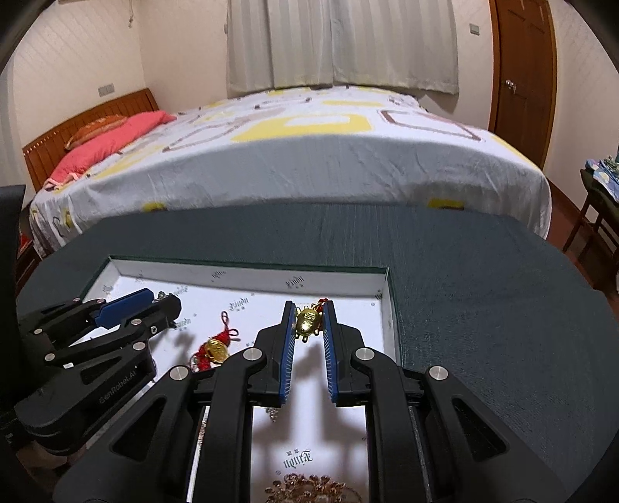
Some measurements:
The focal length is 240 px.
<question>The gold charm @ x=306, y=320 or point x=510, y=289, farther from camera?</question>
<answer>point x=510, y=289</answer>
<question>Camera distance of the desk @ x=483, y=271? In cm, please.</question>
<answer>22 cm</answer>
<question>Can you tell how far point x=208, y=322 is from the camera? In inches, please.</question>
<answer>8 in</answer>
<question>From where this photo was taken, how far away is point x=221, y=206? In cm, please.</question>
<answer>40 cm</answer>
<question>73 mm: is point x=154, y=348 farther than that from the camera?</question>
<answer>yes</answer>
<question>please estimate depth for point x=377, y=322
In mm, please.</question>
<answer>179 mm</answer>
